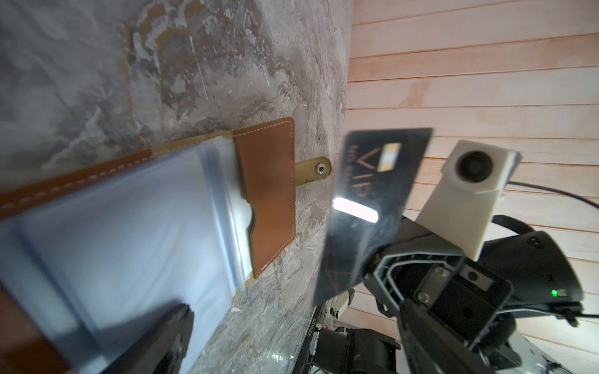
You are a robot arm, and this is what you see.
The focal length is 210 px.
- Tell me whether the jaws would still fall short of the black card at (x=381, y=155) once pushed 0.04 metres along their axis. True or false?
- false
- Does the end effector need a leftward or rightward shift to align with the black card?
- right
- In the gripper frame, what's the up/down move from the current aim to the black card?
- 0.064 metres up
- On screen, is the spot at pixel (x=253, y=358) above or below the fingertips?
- below
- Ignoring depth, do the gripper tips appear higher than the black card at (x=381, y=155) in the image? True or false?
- false
